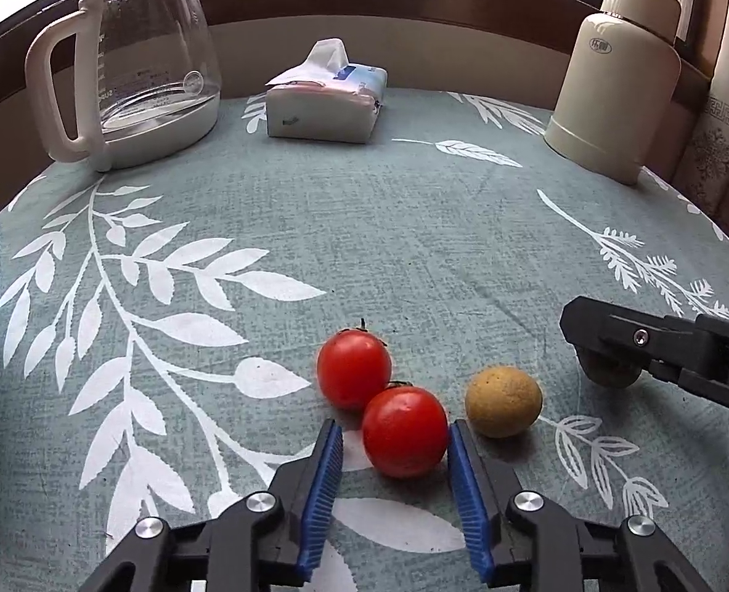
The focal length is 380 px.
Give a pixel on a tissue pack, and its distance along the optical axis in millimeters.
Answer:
(325, 100), 286 millimeters

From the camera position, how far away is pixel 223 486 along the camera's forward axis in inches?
4.33

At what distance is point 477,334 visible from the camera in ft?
0.542

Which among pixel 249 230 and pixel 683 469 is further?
pixel 249 230

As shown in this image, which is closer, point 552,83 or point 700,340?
point 700,340

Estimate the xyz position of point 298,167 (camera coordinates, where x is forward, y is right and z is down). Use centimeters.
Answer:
(25.9, -4.8, -9.2)

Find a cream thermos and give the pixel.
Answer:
(618, 81)

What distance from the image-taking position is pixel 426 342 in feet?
0.527

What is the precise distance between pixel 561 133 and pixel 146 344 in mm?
432

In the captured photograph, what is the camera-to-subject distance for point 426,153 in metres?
0.295

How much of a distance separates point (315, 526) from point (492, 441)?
7.8 centimetres

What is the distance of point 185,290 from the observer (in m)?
0.172

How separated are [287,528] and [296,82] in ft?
1.057

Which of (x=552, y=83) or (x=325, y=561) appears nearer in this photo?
(x=325, y=561)

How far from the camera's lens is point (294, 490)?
0.083m

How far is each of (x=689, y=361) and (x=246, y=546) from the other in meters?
0.111

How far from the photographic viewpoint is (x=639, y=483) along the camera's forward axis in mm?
111

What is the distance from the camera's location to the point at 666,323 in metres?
0.090

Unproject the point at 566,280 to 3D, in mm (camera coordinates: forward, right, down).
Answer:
(197, 116, -11)

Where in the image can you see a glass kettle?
(143, 56)

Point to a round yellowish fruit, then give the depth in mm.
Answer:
[504,403], 117 mm
